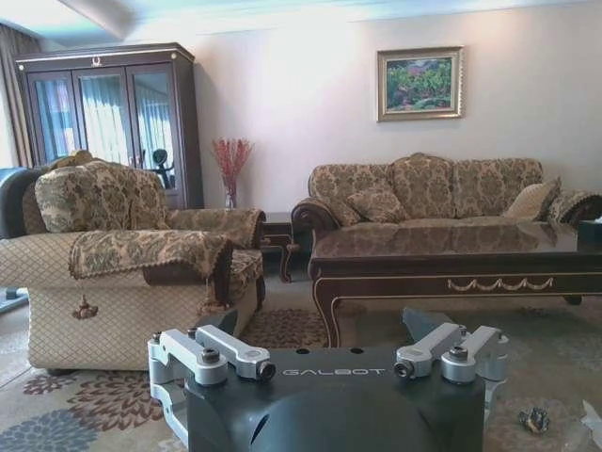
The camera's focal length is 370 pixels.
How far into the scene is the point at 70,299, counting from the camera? about 1.597 metres
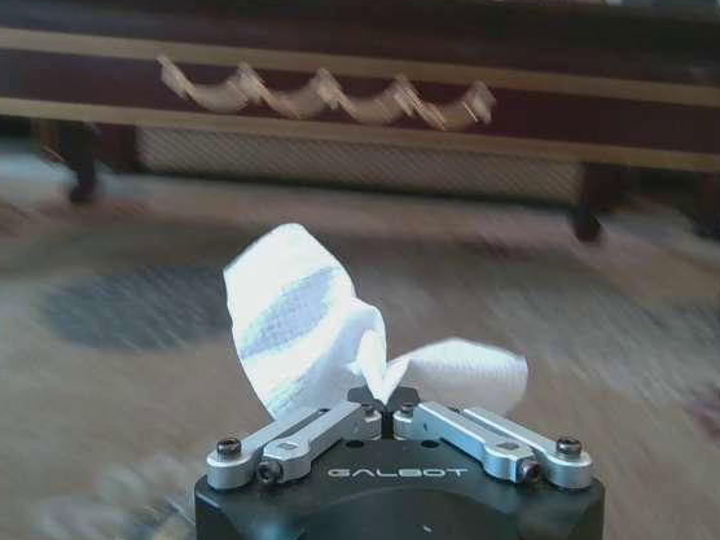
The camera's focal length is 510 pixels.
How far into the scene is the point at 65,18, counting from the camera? about 0.677 metres
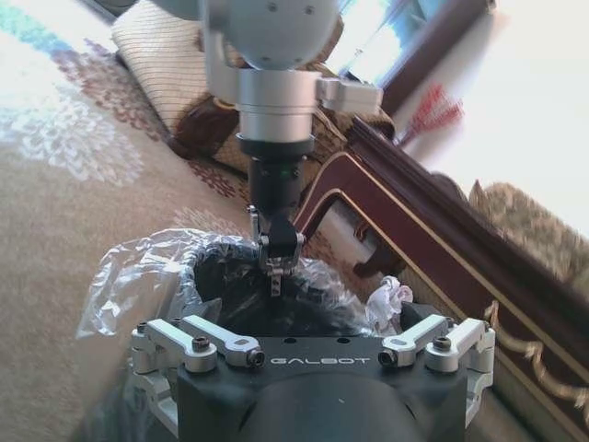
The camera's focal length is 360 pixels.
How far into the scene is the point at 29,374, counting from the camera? about 0.412 metres
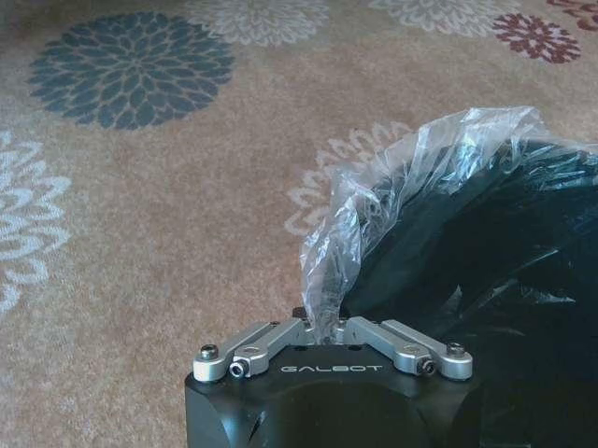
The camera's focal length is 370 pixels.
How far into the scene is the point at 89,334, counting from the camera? about 0.432 metres
